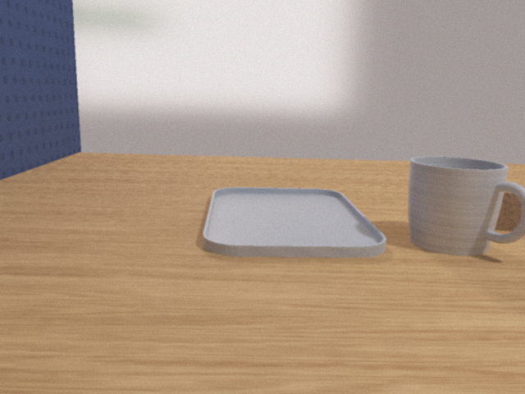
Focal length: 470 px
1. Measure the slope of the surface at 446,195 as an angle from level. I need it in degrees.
87
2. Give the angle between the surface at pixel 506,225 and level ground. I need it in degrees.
90
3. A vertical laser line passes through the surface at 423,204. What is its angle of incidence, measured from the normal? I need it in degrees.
85
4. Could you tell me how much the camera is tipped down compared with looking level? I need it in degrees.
13
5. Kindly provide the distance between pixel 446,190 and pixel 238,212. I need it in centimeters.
26.7
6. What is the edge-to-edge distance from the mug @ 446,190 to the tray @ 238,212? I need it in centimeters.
3.3
